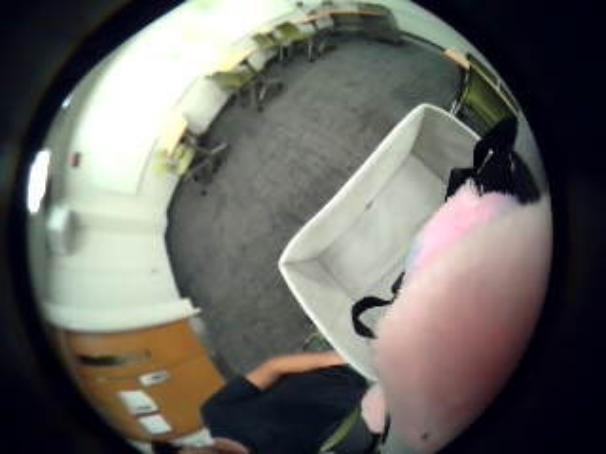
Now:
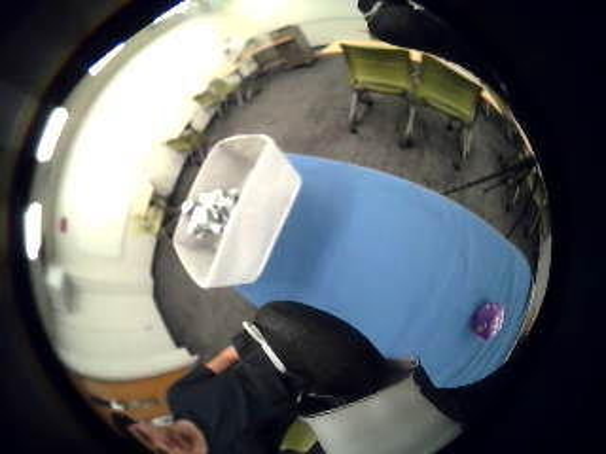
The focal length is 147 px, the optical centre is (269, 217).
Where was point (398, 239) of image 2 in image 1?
out of view
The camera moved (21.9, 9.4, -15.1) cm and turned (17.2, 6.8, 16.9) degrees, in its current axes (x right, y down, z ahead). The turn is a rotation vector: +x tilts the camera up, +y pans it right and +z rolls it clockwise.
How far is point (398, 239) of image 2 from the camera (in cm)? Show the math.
In image 1: out of view, so can't triangulate
Depth ~ 24.8 cm
